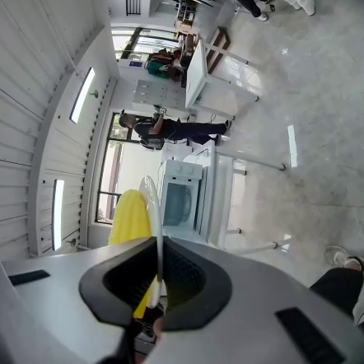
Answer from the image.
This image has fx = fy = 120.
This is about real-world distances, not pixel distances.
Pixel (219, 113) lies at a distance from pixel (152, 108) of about two hundred thirty-seven centimetres.
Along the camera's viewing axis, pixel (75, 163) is two hundred twenty-nine centimetres out.
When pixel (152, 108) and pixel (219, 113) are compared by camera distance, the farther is pixel (152, 108).
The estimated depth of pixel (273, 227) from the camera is one hundred five centimetres.
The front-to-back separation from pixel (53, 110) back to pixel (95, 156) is one hundred eighty-four centimetres.
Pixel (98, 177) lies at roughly three hundred sixteen centimetres from the camera.
